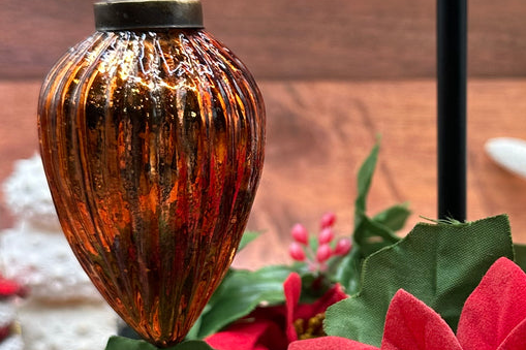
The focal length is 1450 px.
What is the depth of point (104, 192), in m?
0.37
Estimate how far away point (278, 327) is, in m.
0.47
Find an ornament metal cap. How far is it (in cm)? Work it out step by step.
Location: (148, 7)
Opposite edges: (95, 7), (200, 6)
Apparent size = √((200 − 95)² + (7 − 6)²) = 105 px
True size ≈ 2.7 cm
Depth = focal length × true size ÷ apparent size = 1450 × 2.7 ÷ 105 = 37.3 cm
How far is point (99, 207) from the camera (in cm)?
37.1
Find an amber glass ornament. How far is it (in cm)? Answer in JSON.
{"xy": [151, 156], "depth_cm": 36.6}
